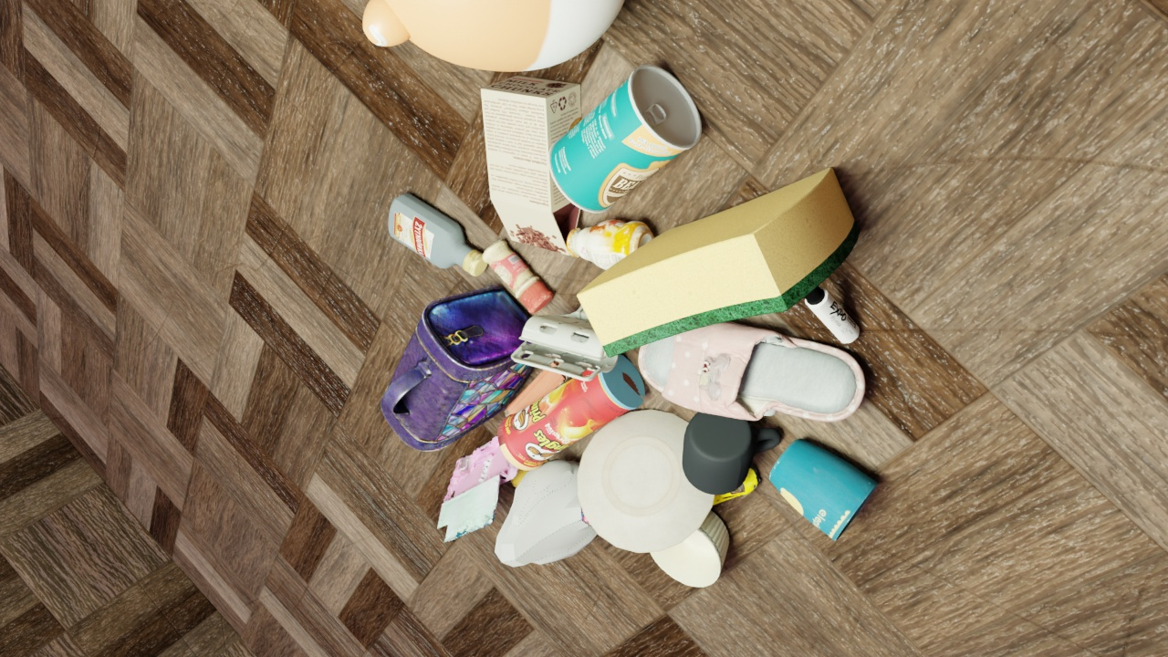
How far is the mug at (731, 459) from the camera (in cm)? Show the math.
Edges: (683, 440), (781, 440)
Actual span parallel to the image plane ≈ 12.0 cm
Span in pixels = 781 − 683 = 98 px
Focal length ≈ 840 px
Distance = focal length × actual span ÷ span in pixels = 840 × 12.0 ÷ 98 = 102.9 cm
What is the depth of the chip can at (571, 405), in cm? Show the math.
Edges: (502, 452), (639, 373)
Actual span parallel to the image plane ≈ 21.8 cm
Span in pixels = √((639 − 502)² + (452 − 373)²) = 158 px
Distance = focal length × actual span ÷ span in pixels = 840 × 21.8 ÷ 158 = 115.9 cm
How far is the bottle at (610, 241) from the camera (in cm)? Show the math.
Edges: (571, 254), (652, 231)
Actual span parallel to the image plane ≈ 10.3 cm
Span in pixels = √((652 − 571)² + (254 − 231)²) = 84 px
Distance = focal length × actual span ÷ span in pixels = 840 × 10.3 ÷ 84 = 103.0 cm
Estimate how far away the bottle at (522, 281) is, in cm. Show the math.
Edges: (489, 246), (545, 306)
Actual span parallel to the image plane ≈ 11.3 cm
Span in pixels = √((545 − 489)² + (306 − 246)²) = 82 px
Distance = focal length × actual span ÷ span in pixels = 840 × 11.3 ÷ 82 = 115.8 cm
